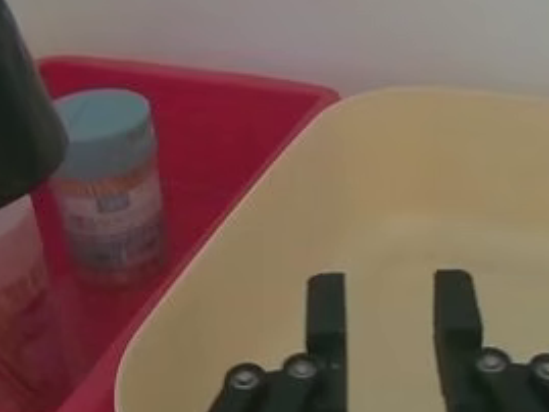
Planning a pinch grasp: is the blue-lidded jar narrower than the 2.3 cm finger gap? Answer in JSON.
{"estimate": false}
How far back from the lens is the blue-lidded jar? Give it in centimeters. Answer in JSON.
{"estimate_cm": 34.1}
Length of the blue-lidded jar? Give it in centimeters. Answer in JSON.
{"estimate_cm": 8.9}
